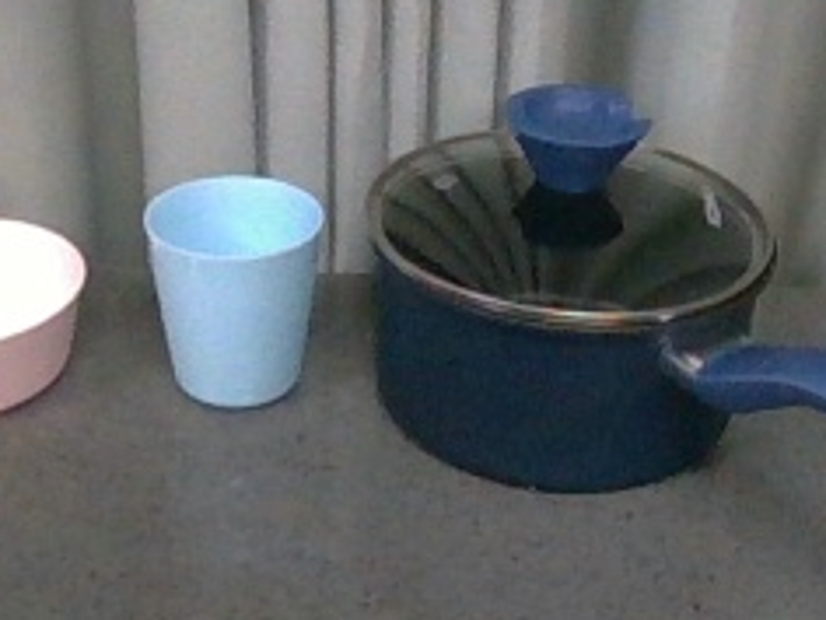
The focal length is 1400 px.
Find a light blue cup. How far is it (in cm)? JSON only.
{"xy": [253, 267], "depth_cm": 56.5}
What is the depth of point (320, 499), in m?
0.55
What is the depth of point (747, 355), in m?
0.51
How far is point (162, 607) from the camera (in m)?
0.50
